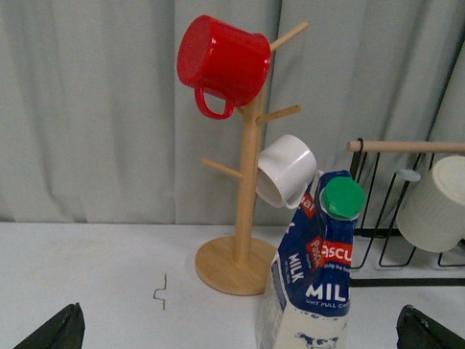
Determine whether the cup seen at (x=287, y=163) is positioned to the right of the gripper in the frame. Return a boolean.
True
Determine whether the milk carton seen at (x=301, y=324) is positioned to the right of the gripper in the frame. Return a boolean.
True
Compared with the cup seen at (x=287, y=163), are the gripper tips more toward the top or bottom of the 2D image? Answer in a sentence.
The gripper tips are nearer the bottom of the 2D image than the cup seen at (x=287, y=163).
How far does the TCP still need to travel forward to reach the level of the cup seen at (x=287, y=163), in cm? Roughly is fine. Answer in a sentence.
The cup seen at (x=287, y=163) lies ahead of the gripper tips, along the gripper axis, by 36 centimeters.
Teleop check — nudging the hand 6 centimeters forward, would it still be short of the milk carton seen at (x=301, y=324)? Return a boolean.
True
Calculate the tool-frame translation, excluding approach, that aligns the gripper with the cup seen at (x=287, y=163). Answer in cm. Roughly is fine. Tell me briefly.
You'd move 10 centimeters right and 9 centimeters down.
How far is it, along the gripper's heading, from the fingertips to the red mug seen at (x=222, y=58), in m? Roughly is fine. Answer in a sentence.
Along the gripper's pointing direction, the red mug seen at (x=222, y=58) lies ahead of the fingertips by 0.29 meters.
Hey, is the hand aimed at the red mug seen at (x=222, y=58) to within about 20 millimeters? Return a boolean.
False
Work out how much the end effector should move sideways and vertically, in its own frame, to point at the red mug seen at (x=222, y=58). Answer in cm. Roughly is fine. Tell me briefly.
You'd move 1 centimeter right and 3 centimeters up.
